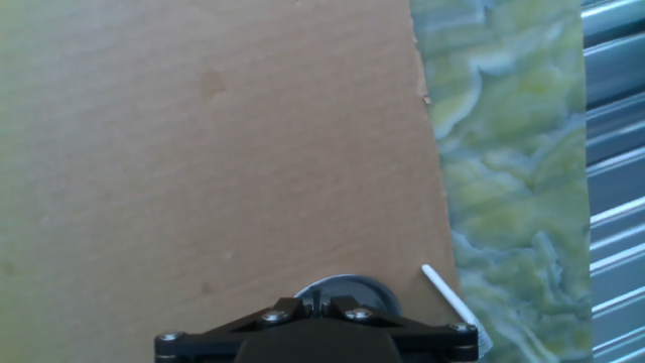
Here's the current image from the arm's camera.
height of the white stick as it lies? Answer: About 5.6 cm
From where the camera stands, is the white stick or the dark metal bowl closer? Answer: The white stick
